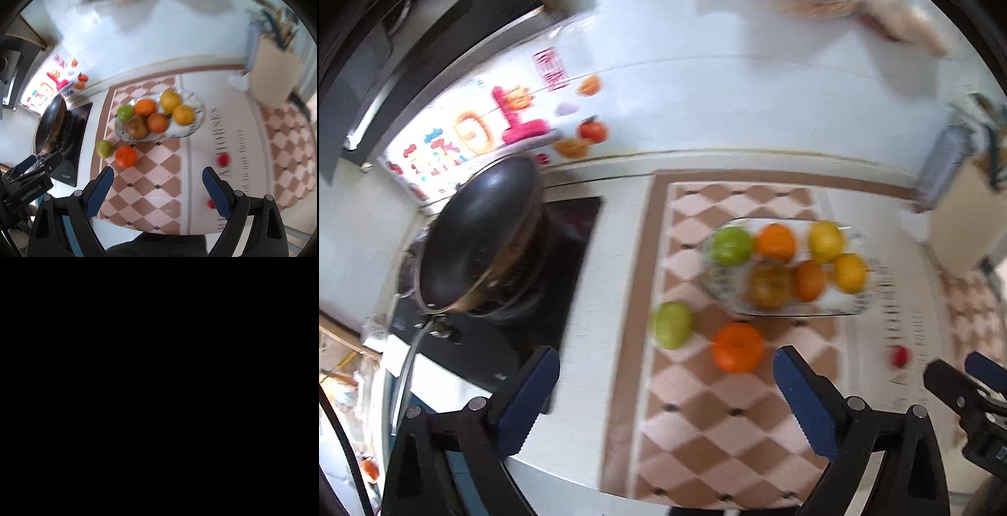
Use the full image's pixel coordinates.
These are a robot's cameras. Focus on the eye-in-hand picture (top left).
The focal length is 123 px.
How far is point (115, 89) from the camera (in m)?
0.505
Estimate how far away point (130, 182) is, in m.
0.326
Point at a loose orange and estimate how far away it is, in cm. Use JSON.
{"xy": [125, 157], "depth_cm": 31.0}
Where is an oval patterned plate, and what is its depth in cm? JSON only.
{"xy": [198, 110], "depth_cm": 32.6}
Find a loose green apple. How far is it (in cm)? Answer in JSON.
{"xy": [103, 148], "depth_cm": 34.6}
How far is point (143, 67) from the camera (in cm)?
44.0
